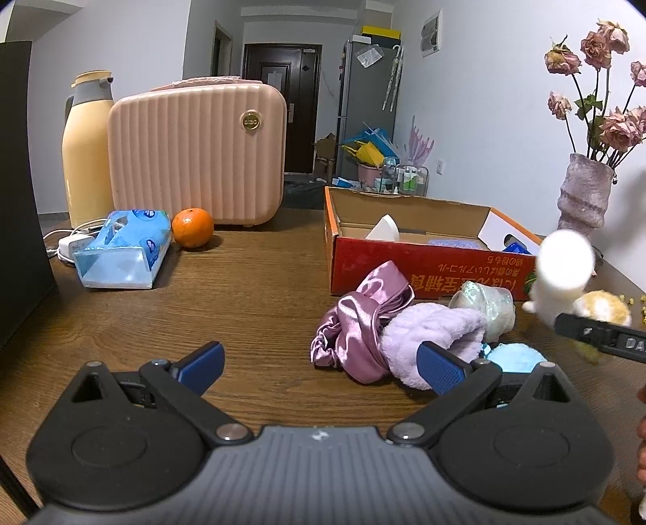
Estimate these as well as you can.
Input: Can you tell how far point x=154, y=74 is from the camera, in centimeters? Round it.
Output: 190 cm
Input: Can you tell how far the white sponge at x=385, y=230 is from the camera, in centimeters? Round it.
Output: 36 cm
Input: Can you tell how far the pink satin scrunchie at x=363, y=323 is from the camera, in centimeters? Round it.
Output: 21 cm
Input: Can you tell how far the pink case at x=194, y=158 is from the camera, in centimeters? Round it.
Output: 40 cm
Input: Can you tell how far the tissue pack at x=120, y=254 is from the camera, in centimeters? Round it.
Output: 28 cm
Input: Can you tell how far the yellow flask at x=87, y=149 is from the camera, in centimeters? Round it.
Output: 38 cm
